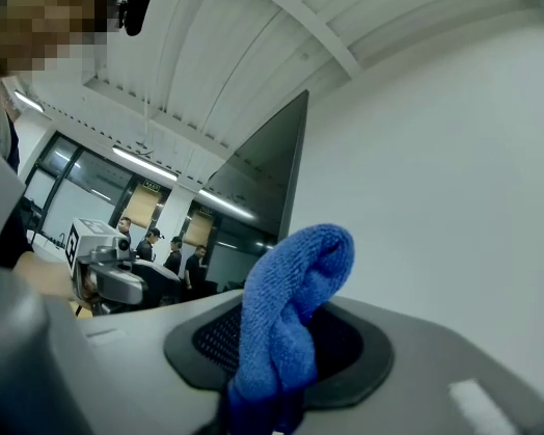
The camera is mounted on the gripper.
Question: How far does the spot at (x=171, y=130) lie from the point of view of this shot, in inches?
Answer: about 64.7 inches

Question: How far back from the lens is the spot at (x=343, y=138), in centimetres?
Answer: about 75.2 centimetres

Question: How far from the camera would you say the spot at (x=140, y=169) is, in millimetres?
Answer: about 2723 millimetres

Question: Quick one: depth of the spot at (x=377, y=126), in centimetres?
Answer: about 58.3 centimetres

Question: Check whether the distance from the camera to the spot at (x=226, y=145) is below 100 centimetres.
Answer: nope

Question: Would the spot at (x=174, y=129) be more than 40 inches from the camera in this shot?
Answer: yep

